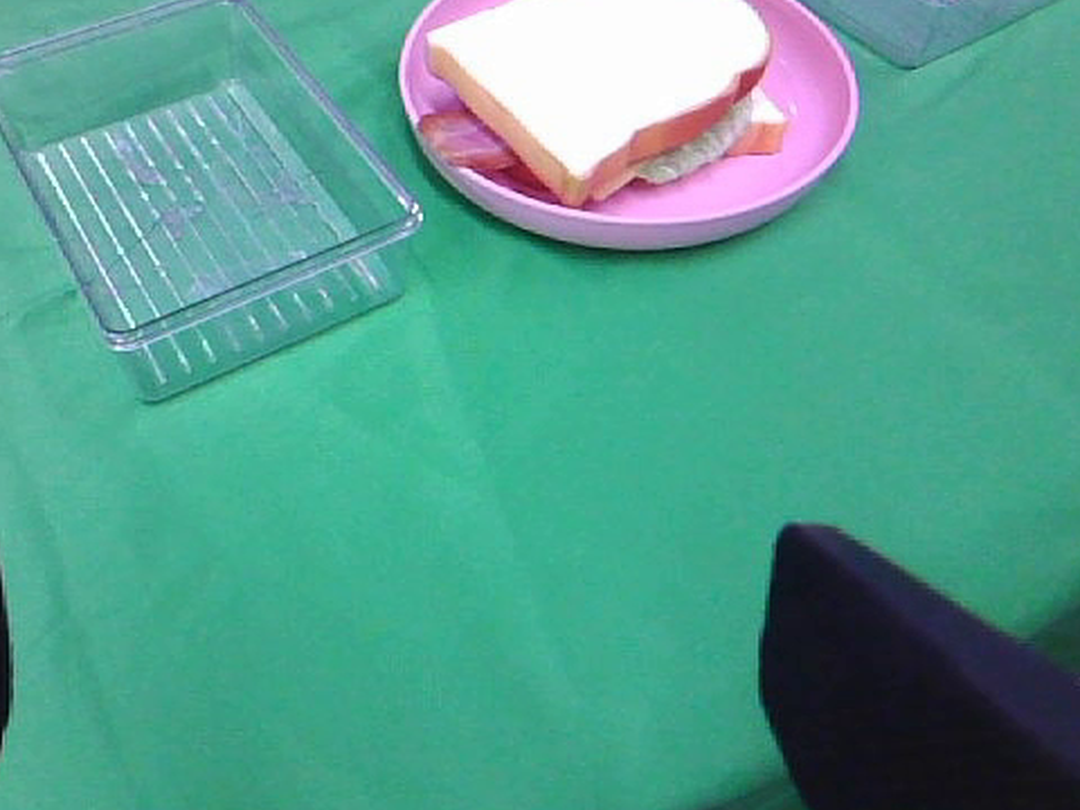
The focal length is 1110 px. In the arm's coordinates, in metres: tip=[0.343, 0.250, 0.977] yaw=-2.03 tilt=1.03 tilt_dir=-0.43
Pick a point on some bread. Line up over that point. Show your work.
Bread: at (608, 64)
Going straight down, the gripper lands: below the picture
Error right in the picture ≈ 0.099 m
Error up in the picture ≈ 0.349 m
Picture right, in the arm's axes = (cos(yaw), sin(yaw)) = (cos(-2.03), sin(-2.03)) = (-0.443, -0.896)
Picture up, in the arm's axes = (-sin(yaw), cos(yaw)) = (0.896, -0.443)
Move = error right * picture right + error up * picture up = 0.099 * (-0.443, -0.896) + 0.349 * (0.896, -0.443) = (0.269, -0.243) m
Target = tip + move = (0.343, 0.250) + (0.269, -0.243) = (0.612, 0.007) m
Distance to move = sqrt(0.269^2 + (-0.243)^2) = 0.363 m
Already lined up (within 0.02 m)? 0.363 >= 0.02, so no
